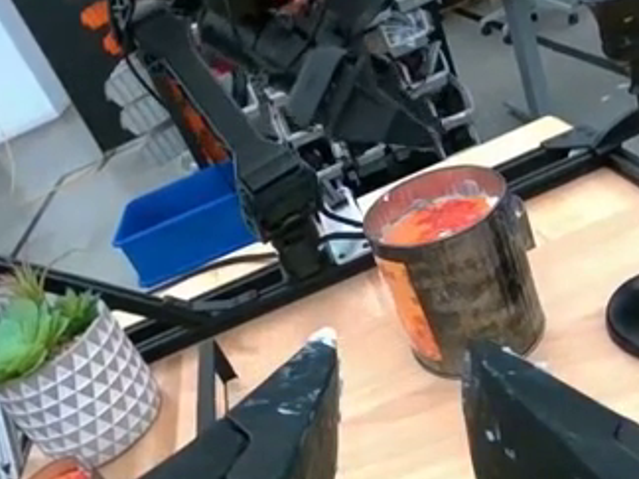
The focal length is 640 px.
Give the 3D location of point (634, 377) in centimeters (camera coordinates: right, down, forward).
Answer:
(14.9, 6.5, 29.4)

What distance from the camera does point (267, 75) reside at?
50.1 cm

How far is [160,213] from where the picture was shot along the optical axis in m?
2.713

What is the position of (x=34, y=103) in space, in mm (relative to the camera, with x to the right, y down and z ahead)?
(-2215, -1057, 5010)

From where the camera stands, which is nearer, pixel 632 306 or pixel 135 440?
pixel 632 306

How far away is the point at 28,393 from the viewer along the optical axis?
577 mm

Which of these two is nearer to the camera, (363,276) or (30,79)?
(363,276)

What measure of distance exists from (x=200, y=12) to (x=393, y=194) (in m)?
0.259

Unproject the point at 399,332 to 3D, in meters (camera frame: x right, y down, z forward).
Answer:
(0.050, 0.057, 0.390)

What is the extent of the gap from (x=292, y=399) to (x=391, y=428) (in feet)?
0.864

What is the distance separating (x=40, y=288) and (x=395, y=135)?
15.69 inches

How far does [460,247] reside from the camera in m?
0.298

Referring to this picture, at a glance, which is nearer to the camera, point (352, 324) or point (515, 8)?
point (352, 324)

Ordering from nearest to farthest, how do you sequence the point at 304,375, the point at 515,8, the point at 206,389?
the point at 304,375 → the point at 206,389 → the point at 515,8

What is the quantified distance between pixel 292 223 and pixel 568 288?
1.283ft

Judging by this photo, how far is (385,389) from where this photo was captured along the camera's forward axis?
0.353 meters

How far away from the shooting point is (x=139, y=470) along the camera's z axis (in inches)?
23.73

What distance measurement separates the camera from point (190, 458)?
0.064 meters

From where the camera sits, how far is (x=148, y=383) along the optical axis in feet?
2.182

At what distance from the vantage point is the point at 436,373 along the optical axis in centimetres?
34.6

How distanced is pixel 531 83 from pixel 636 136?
2.062 meters

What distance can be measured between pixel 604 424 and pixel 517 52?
2739 millimetres

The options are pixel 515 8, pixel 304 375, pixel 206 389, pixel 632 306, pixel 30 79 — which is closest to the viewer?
pixel 304 375
